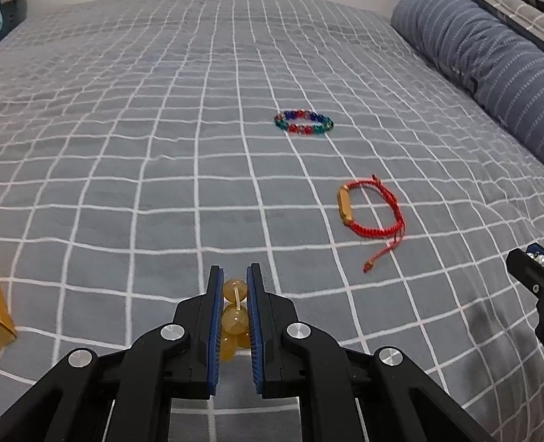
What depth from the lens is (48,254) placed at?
0.178 metres

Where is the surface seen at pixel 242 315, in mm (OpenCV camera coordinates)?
(-10, 35, 105)

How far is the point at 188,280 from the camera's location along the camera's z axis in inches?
7.59

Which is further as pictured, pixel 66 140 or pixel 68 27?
pixel 68 27

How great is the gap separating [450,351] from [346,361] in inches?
6.92

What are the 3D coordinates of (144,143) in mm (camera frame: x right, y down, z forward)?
(-132, -81, 285)

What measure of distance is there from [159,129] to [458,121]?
497mm

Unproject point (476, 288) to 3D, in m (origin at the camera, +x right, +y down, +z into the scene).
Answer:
(0.186, 0.062, 0.218)

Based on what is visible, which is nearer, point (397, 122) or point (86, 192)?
point (86, 192)

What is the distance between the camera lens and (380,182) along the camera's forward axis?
30.0 centimetres

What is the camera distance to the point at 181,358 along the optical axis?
70mm

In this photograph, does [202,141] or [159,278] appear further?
[202,141]

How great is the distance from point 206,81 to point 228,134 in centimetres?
17.4

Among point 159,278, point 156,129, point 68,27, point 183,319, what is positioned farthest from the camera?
point 68,27

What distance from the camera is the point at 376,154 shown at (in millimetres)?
334

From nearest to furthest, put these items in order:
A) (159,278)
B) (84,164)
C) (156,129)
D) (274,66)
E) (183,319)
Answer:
(183,319)
(159,278)
(84,164)
(156,129)
(274,66)

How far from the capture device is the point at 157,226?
0.216 metres

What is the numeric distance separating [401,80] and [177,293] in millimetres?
634

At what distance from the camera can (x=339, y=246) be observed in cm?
23.0

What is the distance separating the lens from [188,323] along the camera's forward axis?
8.4 cm

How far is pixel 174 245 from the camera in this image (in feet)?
0.684

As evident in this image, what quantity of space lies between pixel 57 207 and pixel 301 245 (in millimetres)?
209

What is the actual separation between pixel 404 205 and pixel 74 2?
1.327m
